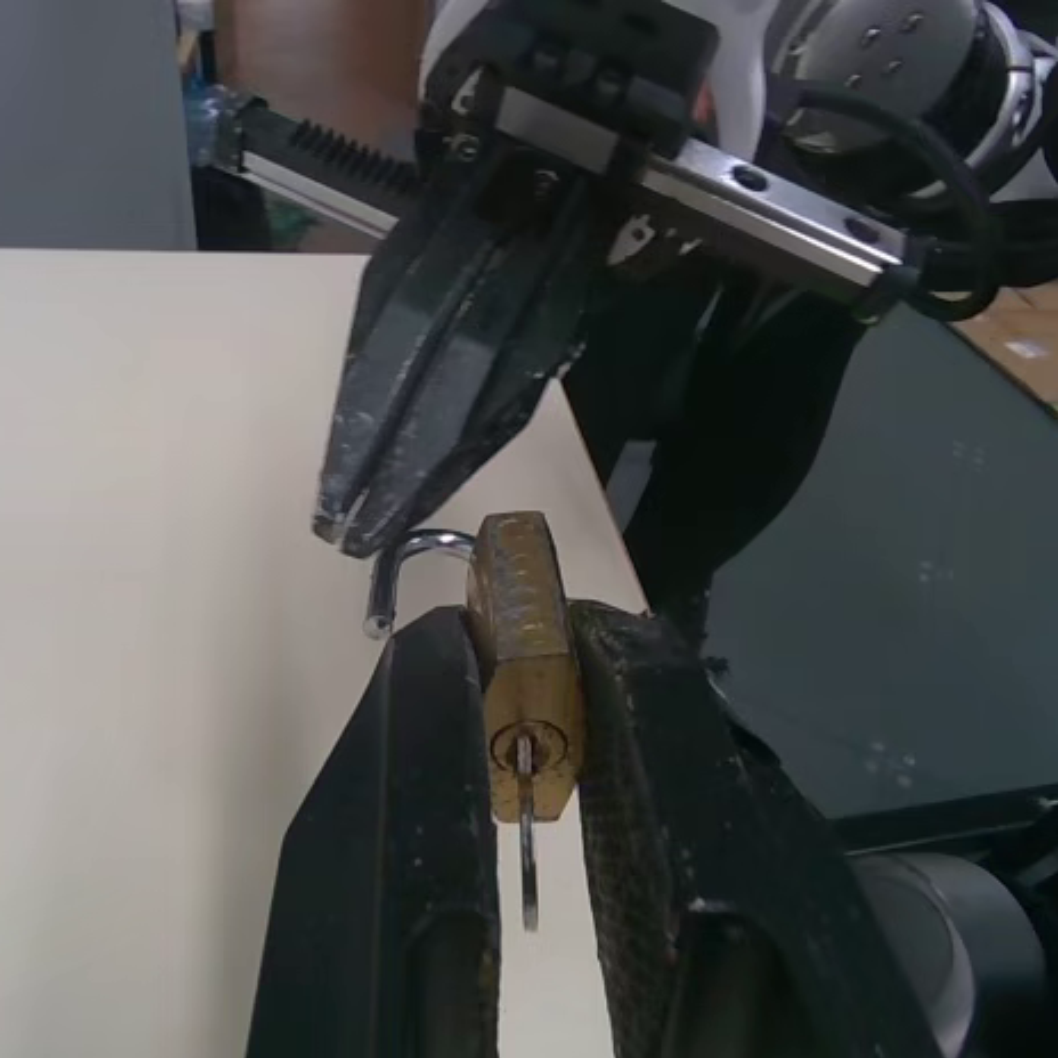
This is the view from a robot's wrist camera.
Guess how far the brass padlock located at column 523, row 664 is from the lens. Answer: Approx. 3.3 inches
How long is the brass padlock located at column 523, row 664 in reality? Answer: Approx. 1.3 inches
